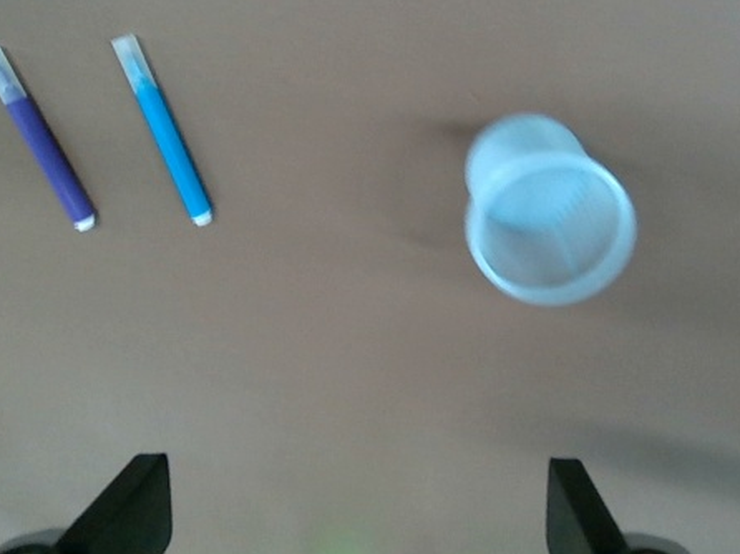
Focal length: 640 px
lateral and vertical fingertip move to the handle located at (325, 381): Not in this picture.
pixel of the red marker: No red marker visible.
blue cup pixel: (550, 228)
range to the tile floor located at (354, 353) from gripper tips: Tile floor not found.
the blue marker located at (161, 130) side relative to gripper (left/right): Left.
